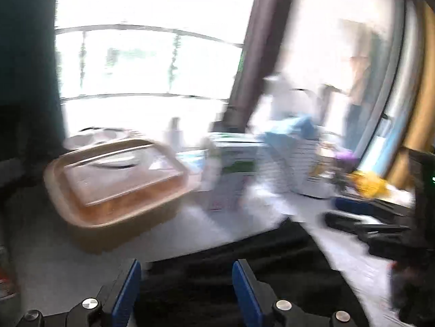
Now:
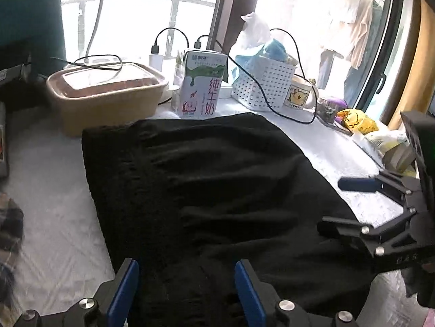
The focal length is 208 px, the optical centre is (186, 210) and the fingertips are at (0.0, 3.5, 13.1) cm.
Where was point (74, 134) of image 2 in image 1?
[90, 251]
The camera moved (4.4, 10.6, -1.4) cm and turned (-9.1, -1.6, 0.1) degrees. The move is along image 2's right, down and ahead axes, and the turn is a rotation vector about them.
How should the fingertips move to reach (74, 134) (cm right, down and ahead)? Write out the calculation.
In image 1: (90, 251)
Lens distortion: too large to triangulate
Estimated depth ≈ 22.0 cm
Right of the camera ≈ -13.9 cm
Down from the camera ≈ -9.4 cm
Offset = (right, down, depth) − fingertips = (-13.9, -9.4, 22.0) − (0.0, 3.5, 13.1) = (-13.9, -12.9, 8.9) cm
Would the fingertips close on that exact spot? no
